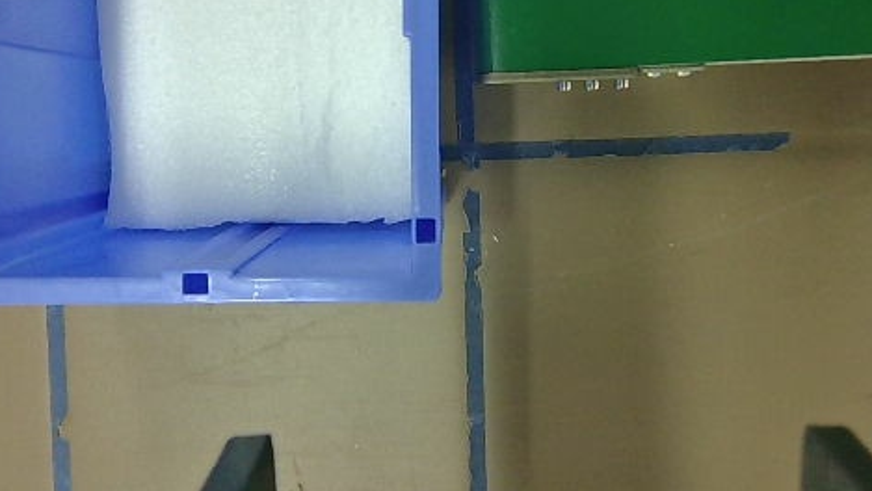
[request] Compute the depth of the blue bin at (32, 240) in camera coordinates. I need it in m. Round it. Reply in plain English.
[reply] Approximately 0.39 metres.
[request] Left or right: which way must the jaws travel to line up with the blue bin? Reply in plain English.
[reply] Left, as far as I can tell.
